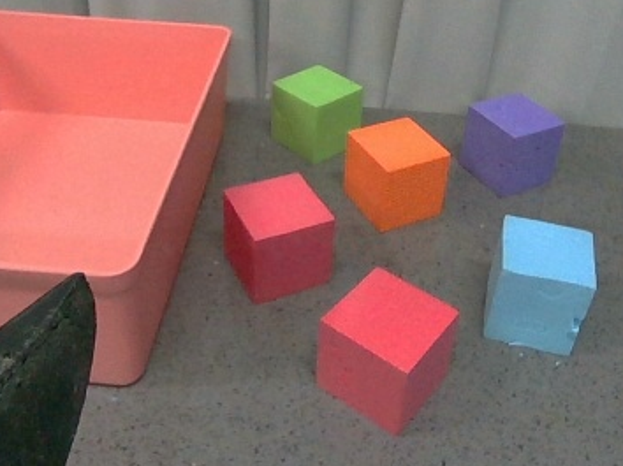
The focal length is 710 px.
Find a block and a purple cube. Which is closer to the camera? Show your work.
Block: at (386, 338), depth ≈ 39.3 cm
Purple cube: at (513, 138), depth ≈ 58.2 cm
Compare the depths: 39.3 < 58.2
Answer: block
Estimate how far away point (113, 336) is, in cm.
39.2
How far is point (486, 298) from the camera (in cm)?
48.7
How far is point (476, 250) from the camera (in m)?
0.55
